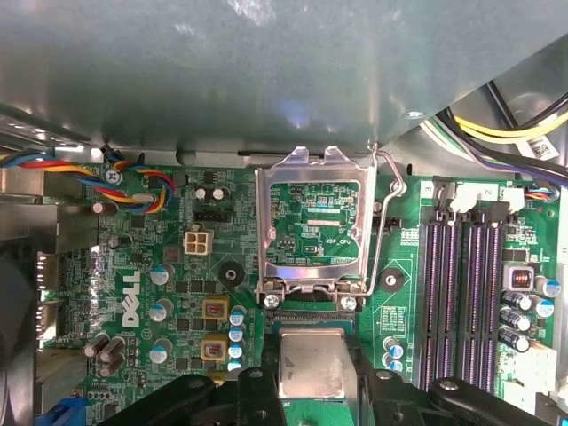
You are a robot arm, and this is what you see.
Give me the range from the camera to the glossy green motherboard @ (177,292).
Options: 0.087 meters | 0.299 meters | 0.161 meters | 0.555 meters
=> 0.161 meters
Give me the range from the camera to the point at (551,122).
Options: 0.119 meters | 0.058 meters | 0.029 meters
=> 0.119 meters
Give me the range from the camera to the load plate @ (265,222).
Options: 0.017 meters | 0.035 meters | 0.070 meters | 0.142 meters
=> 0.142 meters
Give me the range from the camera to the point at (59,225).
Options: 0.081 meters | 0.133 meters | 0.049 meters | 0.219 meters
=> 0.133 meters
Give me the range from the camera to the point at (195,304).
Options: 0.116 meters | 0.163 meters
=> 0.163 meters
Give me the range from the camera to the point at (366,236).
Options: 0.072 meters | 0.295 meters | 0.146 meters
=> 0.146 meters
